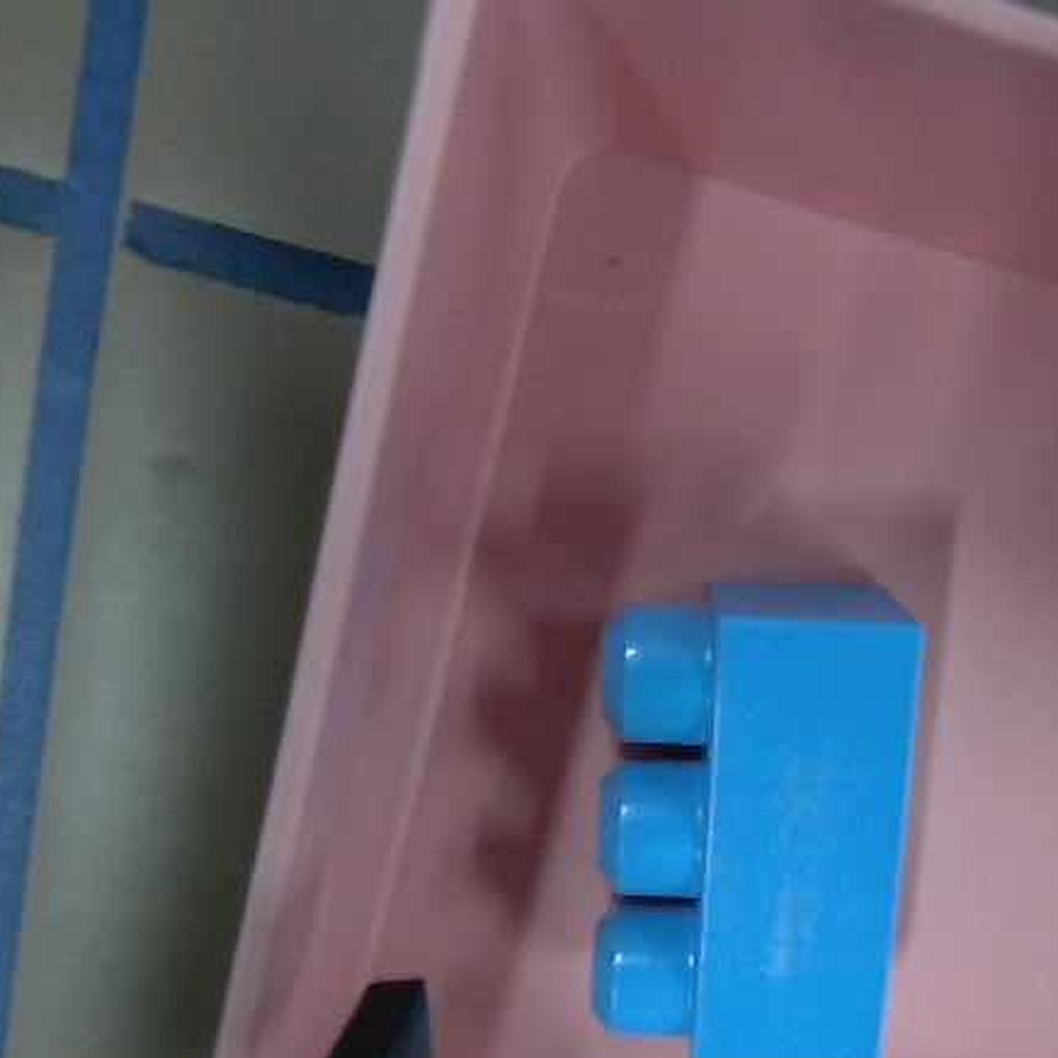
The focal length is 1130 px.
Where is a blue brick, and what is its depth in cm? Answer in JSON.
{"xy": [755, 855], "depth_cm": 21.4}
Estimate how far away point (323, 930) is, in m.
0.181
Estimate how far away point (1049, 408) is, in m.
0.234
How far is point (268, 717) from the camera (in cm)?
23.6
